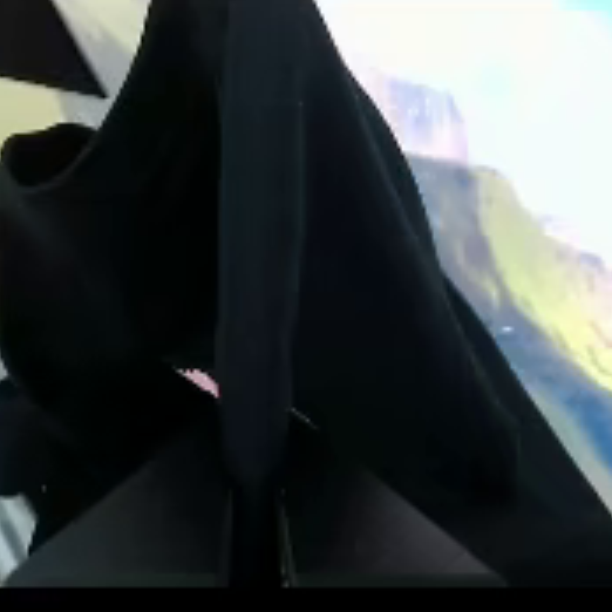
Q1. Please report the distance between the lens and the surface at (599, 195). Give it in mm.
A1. That's 537 mm.

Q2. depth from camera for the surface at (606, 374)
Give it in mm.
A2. Its depth is about 472 mm.

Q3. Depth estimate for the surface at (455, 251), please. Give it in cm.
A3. About 53.9 cm from the camera.

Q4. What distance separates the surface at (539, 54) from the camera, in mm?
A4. 619 mm.

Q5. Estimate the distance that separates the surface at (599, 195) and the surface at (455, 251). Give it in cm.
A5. ~9.7 cm

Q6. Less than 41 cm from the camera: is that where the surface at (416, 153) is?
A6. no

